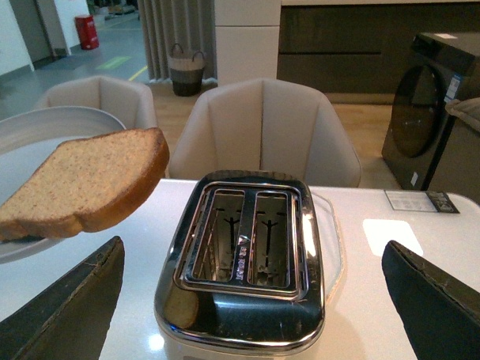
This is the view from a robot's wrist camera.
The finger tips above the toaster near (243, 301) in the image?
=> Yes
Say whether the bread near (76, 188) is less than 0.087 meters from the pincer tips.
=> No
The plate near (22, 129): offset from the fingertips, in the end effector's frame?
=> Left: 0.239 meters, down: 0.058 meters, forward: 0.256 meters
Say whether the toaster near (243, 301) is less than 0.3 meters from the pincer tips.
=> Yes
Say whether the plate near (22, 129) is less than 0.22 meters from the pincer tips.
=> No
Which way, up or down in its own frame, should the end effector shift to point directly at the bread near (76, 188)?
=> Down
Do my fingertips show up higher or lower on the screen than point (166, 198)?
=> Lower
